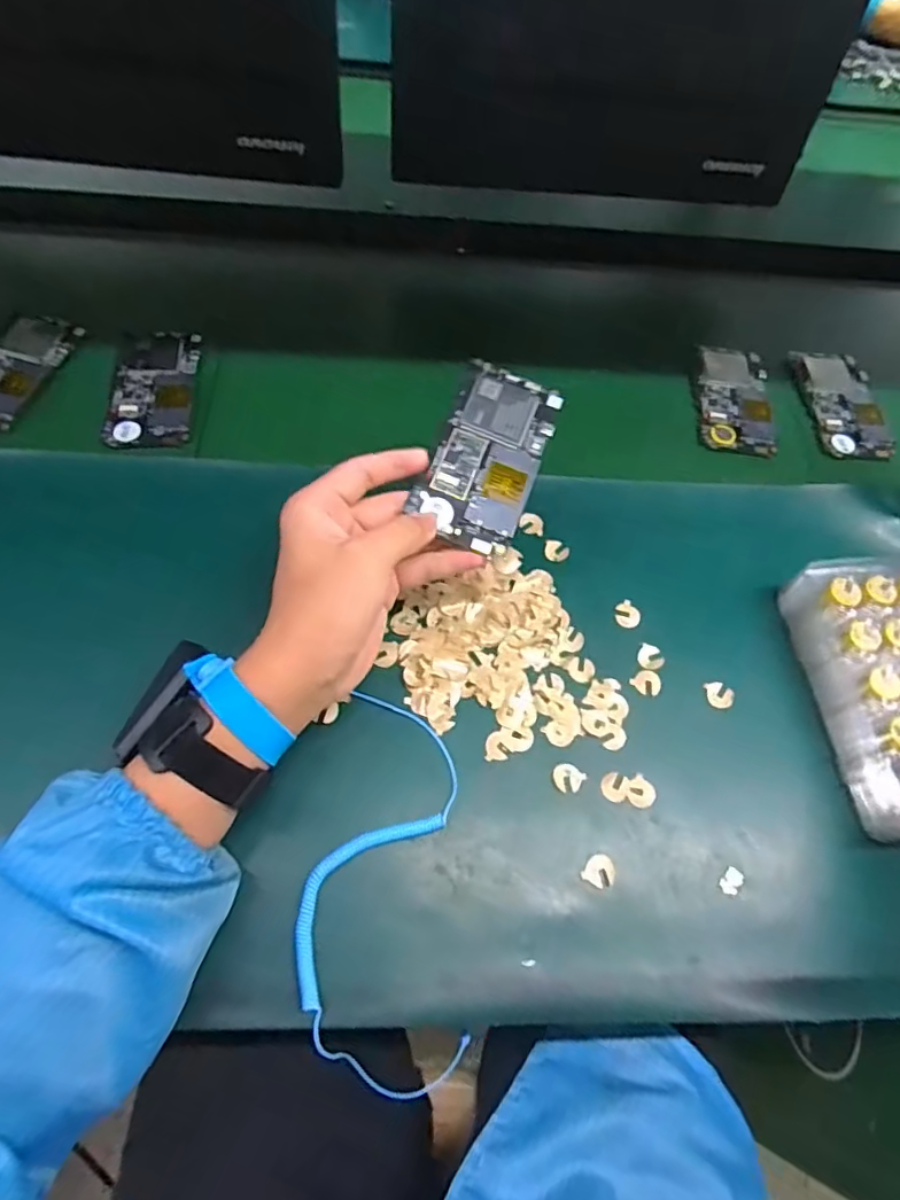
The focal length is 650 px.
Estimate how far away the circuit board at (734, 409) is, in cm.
56.7
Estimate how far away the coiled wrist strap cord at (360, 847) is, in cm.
36.1
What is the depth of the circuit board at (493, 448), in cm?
40.3
